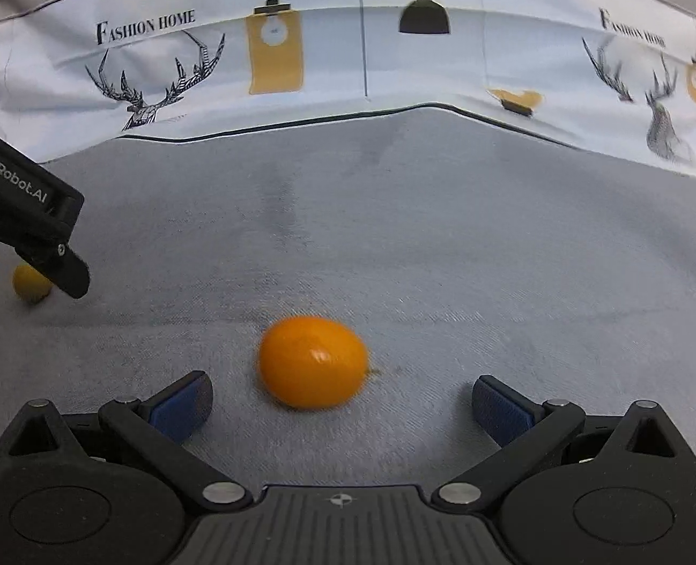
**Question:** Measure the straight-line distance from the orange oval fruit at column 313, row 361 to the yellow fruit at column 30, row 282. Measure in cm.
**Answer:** 18.2

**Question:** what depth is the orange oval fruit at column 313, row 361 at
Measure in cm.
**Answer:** 13.2

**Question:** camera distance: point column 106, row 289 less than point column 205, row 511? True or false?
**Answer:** false

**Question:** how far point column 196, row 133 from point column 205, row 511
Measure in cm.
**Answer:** 32.6

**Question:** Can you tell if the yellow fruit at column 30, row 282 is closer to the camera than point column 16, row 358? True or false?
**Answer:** false

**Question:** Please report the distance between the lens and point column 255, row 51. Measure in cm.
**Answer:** 38.2

